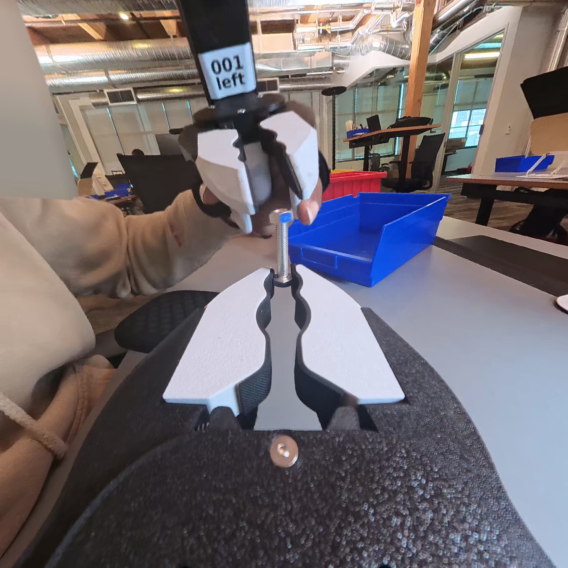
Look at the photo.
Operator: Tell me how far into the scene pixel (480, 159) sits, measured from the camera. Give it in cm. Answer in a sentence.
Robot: Pixel (480, 159) is at a depth of 410.7 cm.
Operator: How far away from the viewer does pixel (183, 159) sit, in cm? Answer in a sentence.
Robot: From the viewpoint of this photo, pixel (183, 159) is 126.2 cm away.
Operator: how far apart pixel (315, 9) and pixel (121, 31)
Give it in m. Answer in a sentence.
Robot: Pixel (121, 31) lies at a distance from pixel (315, 9) of about 3.102 m.
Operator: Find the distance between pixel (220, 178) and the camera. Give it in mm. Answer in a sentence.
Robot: In camera coordinates, pixel (220, 178) has a depth of 122 mm.
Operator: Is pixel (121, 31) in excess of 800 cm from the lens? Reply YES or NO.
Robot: NO.
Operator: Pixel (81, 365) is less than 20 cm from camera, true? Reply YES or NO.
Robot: NO.
